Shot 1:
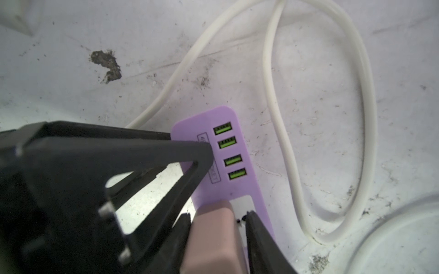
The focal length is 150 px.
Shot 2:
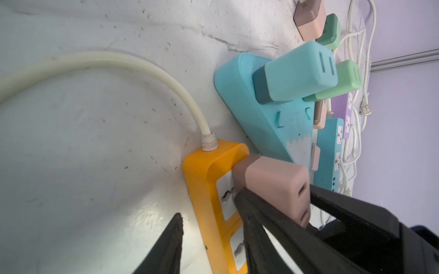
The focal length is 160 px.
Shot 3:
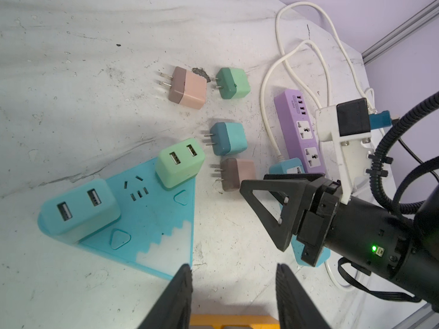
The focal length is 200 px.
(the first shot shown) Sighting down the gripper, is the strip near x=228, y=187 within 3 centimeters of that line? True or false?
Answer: True.
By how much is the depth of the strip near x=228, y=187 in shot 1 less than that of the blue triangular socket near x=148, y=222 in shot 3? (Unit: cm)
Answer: 8.8 centimeters.
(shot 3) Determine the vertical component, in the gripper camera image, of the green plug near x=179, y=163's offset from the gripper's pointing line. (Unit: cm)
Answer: 0.5 centimeters up.
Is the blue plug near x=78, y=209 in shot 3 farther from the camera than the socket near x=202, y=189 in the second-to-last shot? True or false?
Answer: True.
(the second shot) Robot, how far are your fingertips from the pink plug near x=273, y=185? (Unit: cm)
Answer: 4.1 centimeters.
